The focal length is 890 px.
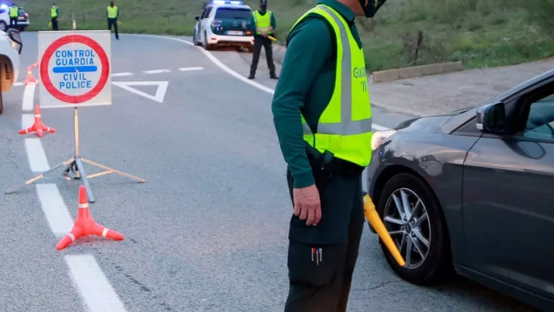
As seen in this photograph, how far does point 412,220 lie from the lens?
5295 mm

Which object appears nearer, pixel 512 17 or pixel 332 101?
pixel 332 101

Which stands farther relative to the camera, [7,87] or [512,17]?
[512,17]

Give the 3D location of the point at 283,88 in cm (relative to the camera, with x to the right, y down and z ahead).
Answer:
(3, -26, 339)

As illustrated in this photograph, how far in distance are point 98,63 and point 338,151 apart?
5.02m

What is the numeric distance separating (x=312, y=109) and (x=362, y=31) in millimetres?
26018

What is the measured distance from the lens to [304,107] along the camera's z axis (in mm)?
3514

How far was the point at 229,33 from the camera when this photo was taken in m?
26.7

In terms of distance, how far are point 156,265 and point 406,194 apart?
1.71 m

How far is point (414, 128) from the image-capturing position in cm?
540

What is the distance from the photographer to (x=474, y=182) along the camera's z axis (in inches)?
183

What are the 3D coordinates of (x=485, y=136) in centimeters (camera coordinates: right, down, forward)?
(112, -10, 473)

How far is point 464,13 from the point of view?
28968 millimetres

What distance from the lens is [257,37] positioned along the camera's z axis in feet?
61.8

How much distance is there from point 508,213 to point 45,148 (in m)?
6.93

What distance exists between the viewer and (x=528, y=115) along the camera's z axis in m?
4.59

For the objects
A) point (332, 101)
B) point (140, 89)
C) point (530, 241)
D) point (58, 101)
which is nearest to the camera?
point (332, 101)

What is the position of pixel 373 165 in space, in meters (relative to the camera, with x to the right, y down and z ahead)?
(0.62, 0.06, 5.66)

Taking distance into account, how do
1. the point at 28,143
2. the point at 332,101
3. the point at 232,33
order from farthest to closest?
the point at 232,33, the point at 28,143, the point at 332,101

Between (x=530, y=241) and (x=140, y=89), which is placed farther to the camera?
(x=140, y=89)

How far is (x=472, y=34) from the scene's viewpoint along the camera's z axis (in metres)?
25.3

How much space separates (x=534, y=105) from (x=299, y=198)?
184cm

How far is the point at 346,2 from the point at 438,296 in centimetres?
227
